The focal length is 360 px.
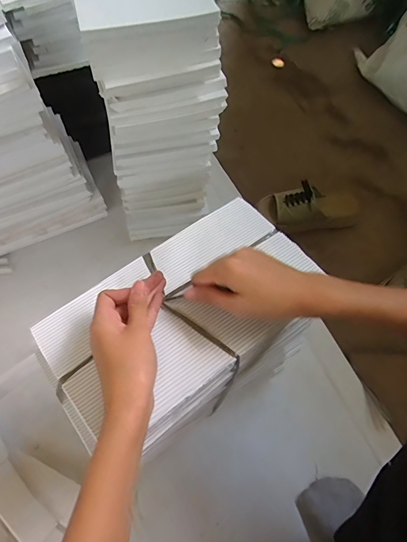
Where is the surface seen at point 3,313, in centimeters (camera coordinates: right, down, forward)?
(-37.7, 7.8, 66.5)

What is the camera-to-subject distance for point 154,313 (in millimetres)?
353

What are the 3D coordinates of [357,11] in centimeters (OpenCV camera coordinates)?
(51.2, -87.1, 120.4)

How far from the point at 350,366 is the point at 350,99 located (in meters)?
0.86

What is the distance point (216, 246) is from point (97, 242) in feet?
1.31

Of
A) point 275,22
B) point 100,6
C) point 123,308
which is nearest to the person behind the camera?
point 123,308

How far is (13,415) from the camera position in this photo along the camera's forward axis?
56.1 cm

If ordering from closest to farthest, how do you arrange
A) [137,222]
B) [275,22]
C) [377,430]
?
[377,430]
[137,222]
[275,22]

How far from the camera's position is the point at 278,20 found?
133.4 centimetres

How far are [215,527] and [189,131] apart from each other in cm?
56.2

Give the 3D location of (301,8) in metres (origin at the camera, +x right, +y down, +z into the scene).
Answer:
(0.362, -0.989, 1.340)

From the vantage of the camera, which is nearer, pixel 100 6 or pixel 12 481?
pixel 100 6

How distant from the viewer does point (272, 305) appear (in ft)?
1.05

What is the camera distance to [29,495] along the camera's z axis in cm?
51.3

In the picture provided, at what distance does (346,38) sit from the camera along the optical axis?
1.20 metres

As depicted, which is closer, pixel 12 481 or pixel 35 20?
pixel 12 481

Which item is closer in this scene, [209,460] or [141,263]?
[141,263]

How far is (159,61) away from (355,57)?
1019 millimetres

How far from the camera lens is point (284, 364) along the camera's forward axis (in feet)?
2.01

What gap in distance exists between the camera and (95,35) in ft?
1.21

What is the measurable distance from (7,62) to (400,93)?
3.238 ft

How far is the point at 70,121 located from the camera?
76.6 centimetres

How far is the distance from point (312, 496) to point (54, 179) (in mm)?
661
